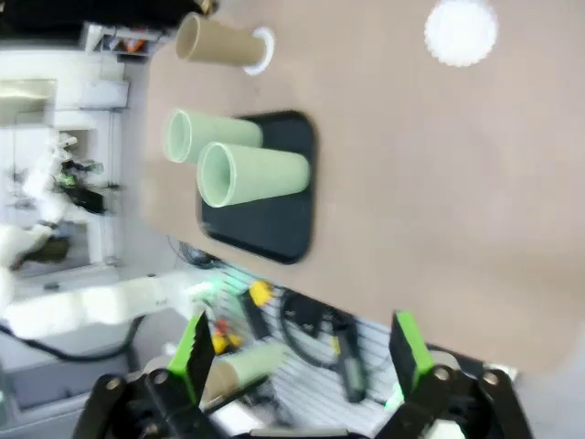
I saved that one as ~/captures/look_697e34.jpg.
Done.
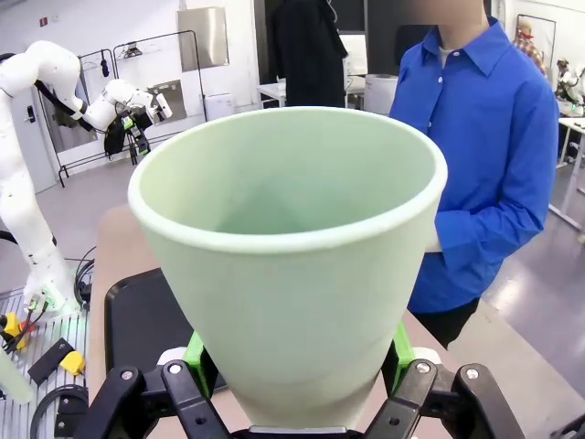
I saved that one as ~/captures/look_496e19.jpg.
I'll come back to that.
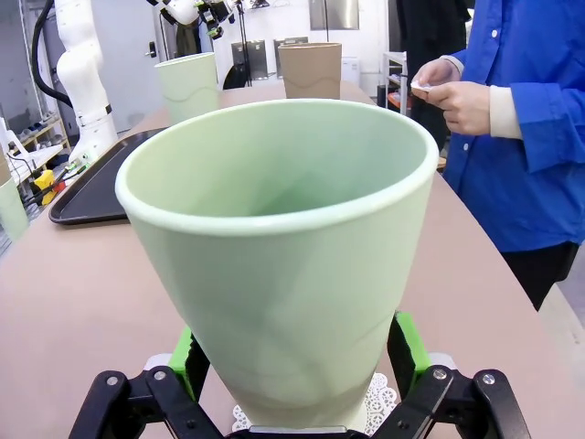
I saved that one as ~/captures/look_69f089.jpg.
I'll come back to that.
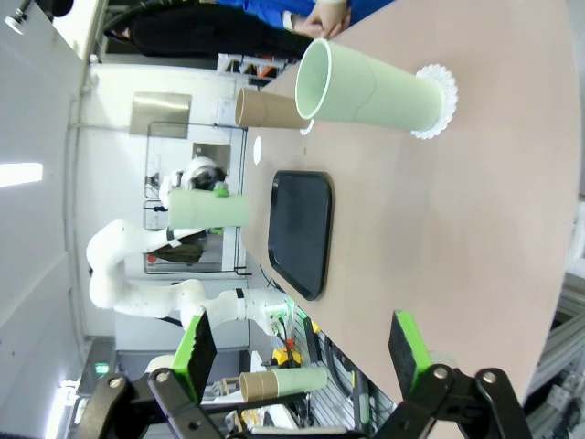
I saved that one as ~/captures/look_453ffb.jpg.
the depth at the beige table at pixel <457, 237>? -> around 0.338 m
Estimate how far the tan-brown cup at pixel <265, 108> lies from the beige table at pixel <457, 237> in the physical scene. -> around 0.471 m
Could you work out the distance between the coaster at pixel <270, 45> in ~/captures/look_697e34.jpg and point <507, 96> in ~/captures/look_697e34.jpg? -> around 0.431 m
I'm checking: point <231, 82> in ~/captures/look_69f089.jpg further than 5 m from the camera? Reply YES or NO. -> NO
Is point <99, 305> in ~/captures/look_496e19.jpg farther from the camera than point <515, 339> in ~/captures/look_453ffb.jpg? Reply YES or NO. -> YES
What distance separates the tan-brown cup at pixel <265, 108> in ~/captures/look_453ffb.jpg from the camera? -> around 0.652 m
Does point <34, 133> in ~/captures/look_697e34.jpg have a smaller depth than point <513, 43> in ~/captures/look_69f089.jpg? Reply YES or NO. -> NO
